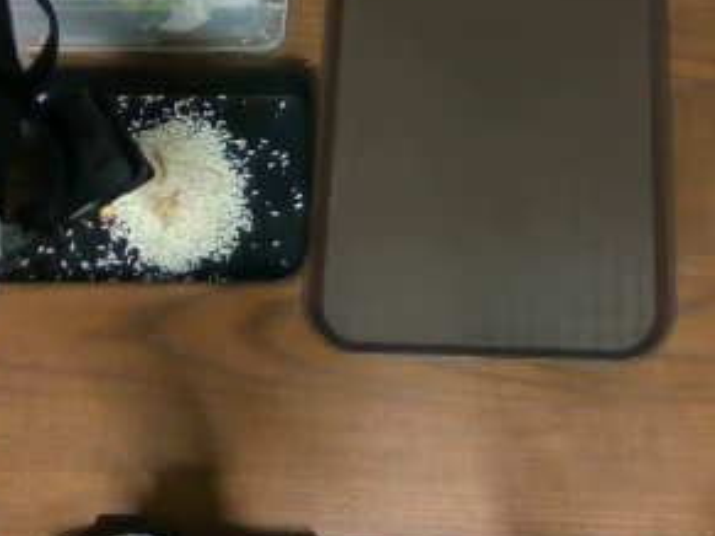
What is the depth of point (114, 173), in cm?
64.6
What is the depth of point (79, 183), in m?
0.65
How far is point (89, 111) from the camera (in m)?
0.65
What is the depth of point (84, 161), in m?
0.65
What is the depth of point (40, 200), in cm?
60.1
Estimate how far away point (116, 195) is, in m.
0.66
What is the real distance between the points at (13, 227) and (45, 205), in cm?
4.5
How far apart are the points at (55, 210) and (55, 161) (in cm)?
3.6
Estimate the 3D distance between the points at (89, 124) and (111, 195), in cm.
4.3
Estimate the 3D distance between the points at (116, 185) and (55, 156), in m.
0.04
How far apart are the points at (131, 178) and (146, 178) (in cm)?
1.9
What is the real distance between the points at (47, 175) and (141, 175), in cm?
7.6
